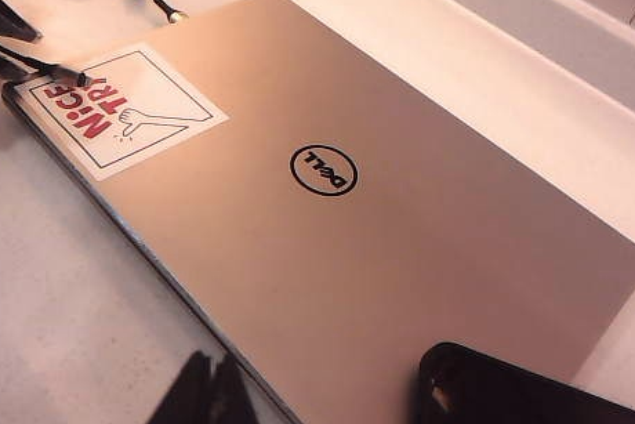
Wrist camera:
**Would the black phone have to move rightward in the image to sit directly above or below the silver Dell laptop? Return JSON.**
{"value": "no"}

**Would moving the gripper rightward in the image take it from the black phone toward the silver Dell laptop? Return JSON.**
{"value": "no"}

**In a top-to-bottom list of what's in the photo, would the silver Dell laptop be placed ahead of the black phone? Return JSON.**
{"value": "yes"}

